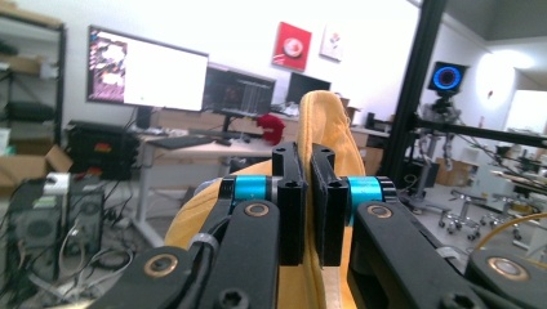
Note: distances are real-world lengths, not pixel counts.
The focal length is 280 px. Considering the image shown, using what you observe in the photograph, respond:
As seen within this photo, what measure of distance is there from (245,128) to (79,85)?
1640mm

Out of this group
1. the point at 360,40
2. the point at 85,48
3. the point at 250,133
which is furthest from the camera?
the point at 360,40

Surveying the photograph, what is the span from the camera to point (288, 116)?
3.143 meters

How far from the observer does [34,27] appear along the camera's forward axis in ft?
7.651

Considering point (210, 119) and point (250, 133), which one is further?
point (210, 119)

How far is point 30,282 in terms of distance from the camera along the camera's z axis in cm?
112.7

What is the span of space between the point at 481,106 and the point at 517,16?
1638 millimetres

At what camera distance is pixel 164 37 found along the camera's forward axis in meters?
2.772

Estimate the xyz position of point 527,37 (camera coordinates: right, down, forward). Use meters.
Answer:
(4.474, -2.063, 4.924)

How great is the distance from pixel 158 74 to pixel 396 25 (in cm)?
416.1

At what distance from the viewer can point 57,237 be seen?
3.939 feet

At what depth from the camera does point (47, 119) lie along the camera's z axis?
7.588 ft

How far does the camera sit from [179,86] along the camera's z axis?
1662mm

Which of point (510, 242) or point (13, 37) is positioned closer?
point (13, 37)

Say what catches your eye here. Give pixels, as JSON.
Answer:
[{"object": "yellow hat", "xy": [325, 122]}]

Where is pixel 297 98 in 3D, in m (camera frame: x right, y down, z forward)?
(0.297, -0.709, 3.550)

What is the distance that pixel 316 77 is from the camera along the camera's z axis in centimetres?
385.4

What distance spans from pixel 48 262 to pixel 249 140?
1.242 m
